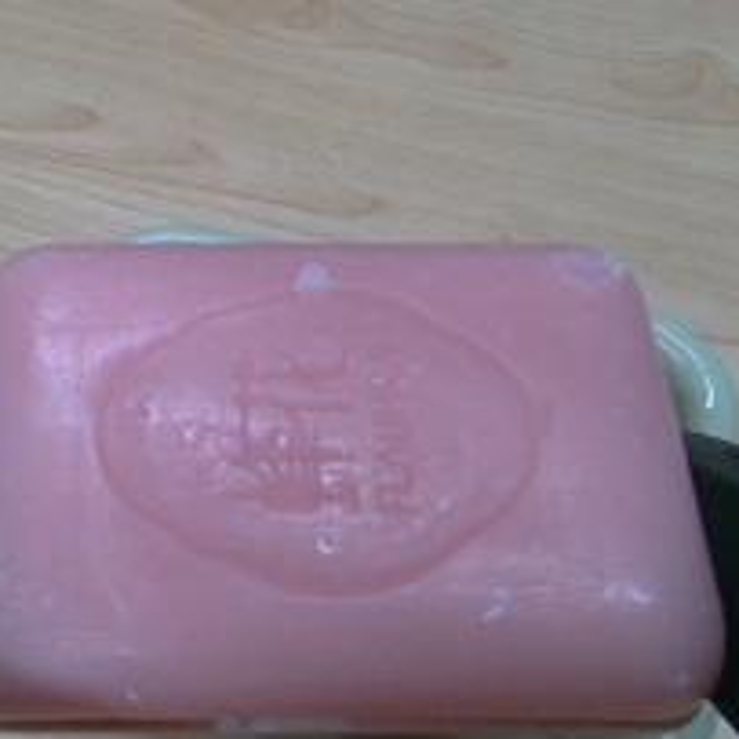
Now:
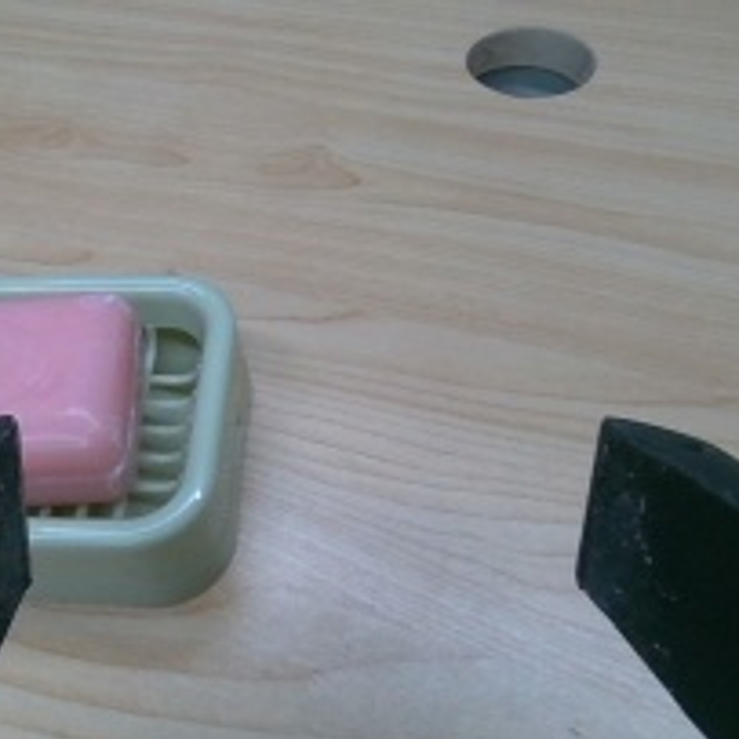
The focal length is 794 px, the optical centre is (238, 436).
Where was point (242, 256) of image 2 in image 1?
[611, 226]
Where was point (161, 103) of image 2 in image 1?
out of view
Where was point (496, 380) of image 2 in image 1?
out of view
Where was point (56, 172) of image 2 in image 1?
[313, 68]
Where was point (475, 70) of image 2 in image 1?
out of view
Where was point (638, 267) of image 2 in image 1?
out of view
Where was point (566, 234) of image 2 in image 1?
out of view
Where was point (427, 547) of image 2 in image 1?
out of view
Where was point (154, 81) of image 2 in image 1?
out of view
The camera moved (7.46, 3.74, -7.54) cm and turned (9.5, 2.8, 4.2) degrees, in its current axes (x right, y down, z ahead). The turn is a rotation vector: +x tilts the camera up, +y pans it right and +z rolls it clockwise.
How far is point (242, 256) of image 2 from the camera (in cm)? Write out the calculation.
Same point in image 1: (611, 226)
Lens distortion: small
With the camera's turn undone = (611, 226) rotated by (-9.5, -2.8, -4.2) degrees = (543, 341)
Parallax in x = 543 - 242 = 301 px
Pixels from centre = 543 - 238 = 305 px
Depth = (focal length * move right - pixels from centre * move ahead) / parallax = (794 * 7.46 - 305 * (-7.54)) / 301 = (5923.24 - (-2299.7)) / 301 = 8222.94 / 301 = 27.3 cm
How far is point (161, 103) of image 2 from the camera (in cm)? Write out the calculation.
Same point in image 1: out of view, so can't triangulate
Estimated depth ~ 32.5 cm
